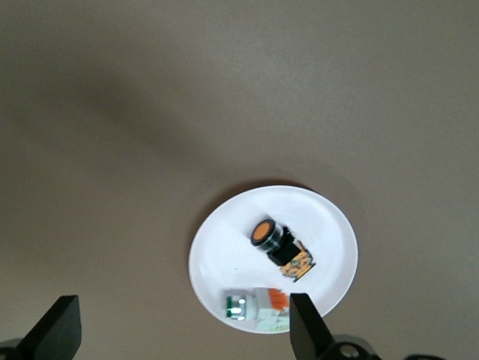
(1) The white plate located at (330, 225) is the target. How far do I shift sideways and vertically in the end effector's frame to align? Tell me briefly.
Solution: It's 14.7 cm right and 2.6 cm down.
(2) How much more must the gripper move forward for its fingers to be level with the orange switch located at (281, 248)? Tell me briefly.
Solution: Close to 20.2 cm.
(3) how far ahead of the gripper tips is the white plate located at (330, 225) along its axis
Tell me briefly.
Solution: 22.3 cm from the fingertips.
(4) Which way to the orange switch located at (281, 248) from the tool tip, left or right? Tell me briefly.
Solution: Right for the orange switch located at (281, 248).
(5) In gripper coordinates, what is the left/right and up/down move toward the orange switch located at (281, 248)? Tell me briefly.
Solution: Go 8.9 cm right and 4.4 cm down.
